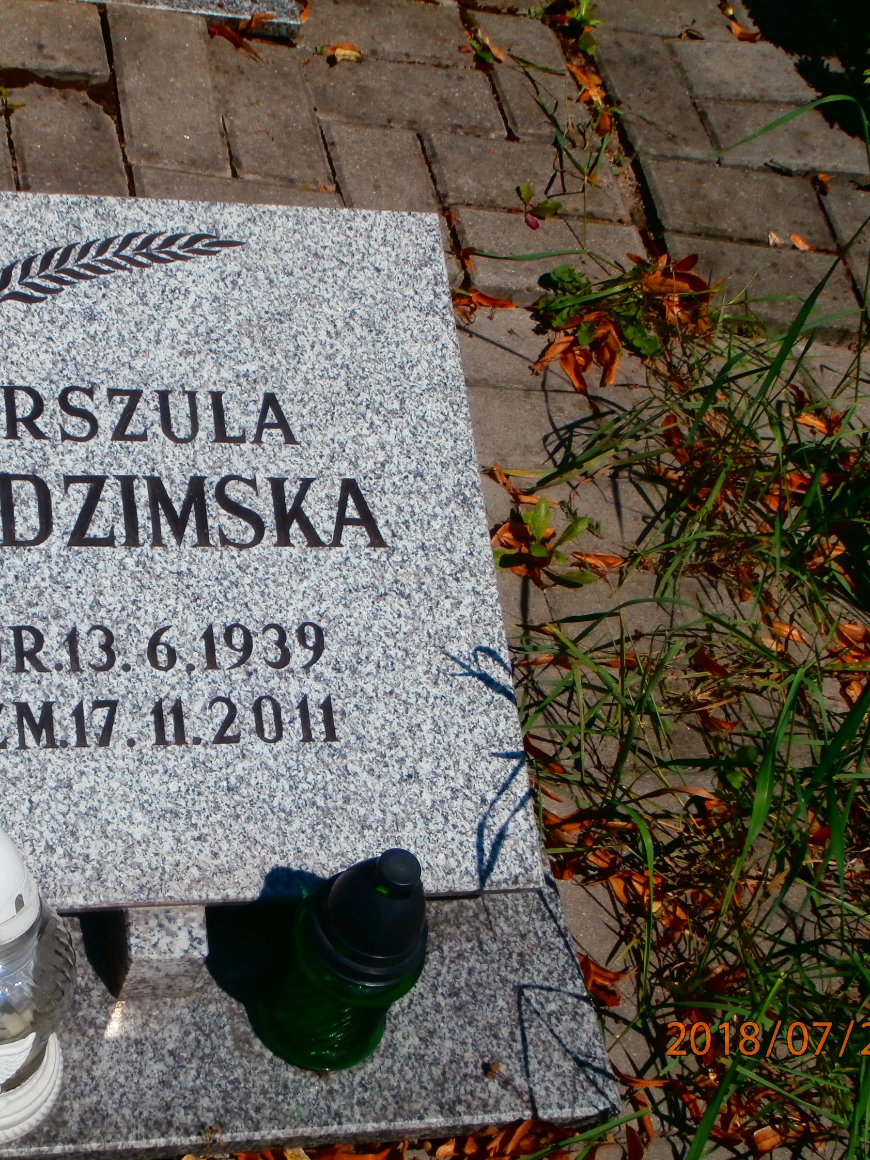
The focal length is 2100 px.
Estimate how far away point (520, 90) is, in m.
2.131
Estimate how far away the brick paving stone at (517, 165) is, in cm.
206.4
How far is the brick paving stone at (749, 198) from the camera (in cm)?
214.1
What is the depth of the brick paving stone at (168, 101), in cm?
198.4
